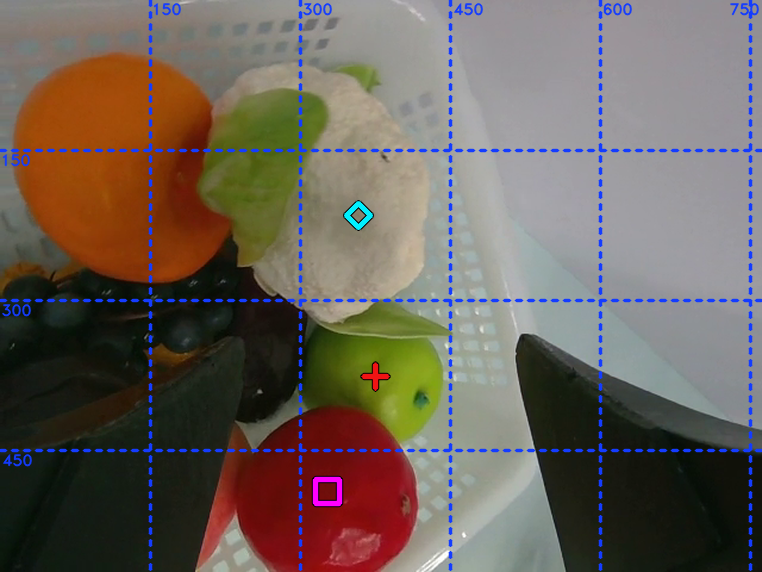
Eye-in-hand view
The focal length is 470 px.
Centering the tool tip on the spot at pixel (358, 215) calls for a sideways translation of 0.8 centimetres to the left.
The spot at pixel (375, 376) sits 9.0 centimetres from the gripper's fingertips.
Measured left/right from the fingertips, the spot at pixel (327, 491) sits 2.0 centimetres to the left.
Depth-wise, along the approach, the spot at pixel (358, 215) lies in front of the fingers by 5.2 centimetres.
